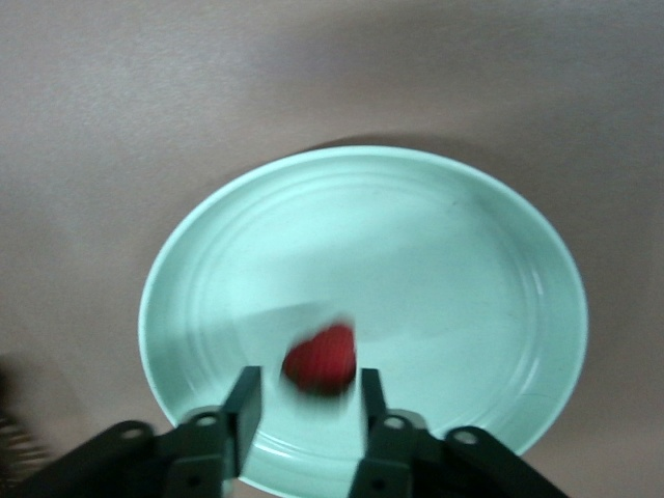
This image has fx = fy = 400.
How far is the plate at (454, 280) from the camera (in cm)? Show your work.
Physical size ≈ 19.1 cm
Edges: (144, 368), (574, 263)
Apparent size = √((574 − 144)² + (368 − 263)²) = 443 px
Distance = focal length × physical size / apparent size = 400 × 19.1 / 443 = 17.2 cm
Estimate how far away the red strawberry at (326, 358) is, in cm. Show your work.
Physical size ≈ 3.0 cm
Edges: (284, 358), (355, 358)
Apparent size = 355 − 284 = 71 px
Distance = focal length × physical size / apparent size = 400 × 3.0 / 71 = 16.9 cm
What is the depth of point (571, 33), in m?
0.149
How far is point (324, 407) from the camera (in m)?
0.169
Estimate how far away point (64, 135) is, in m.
0.169
